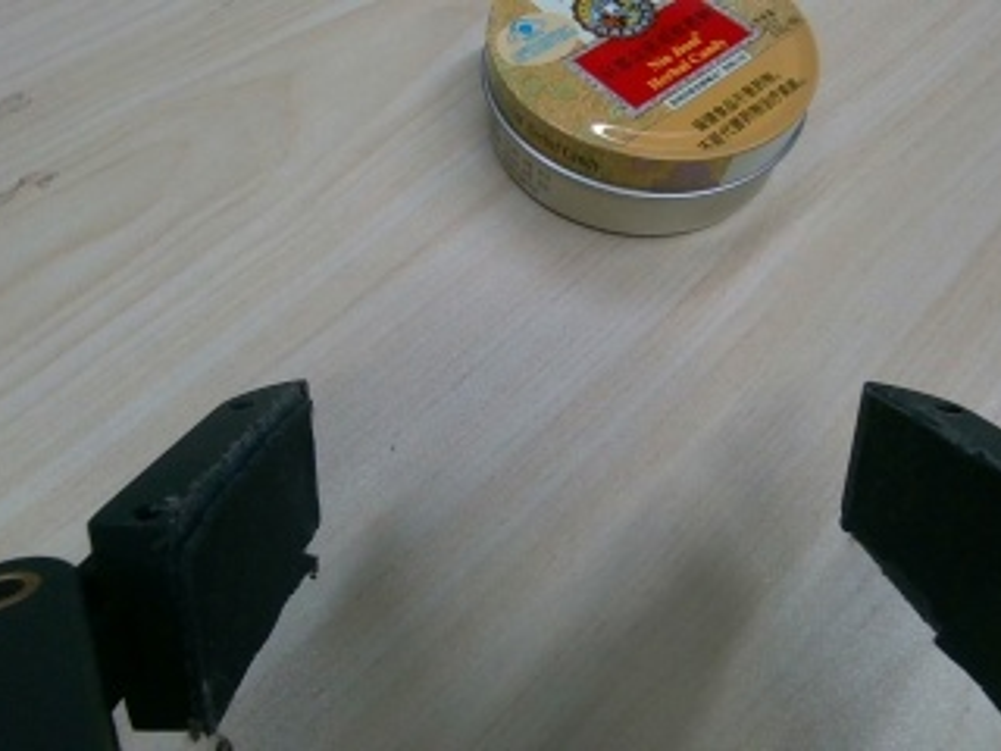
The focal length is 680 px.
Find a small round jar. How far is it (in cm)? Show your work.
Location: (649, 95)
Endpoints: (492, 117), (802, 117)
Size in the image = 802 - 492 = 310 px
Actual size ≈ 6.2 cm
Depth = focal length × actual size / size in the image = 680 × 6.2 / 310 = 13.6 cm
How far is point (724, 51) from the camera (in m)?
0.140
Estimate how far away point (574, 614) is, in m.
0.113
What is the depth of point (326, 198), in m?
0.149
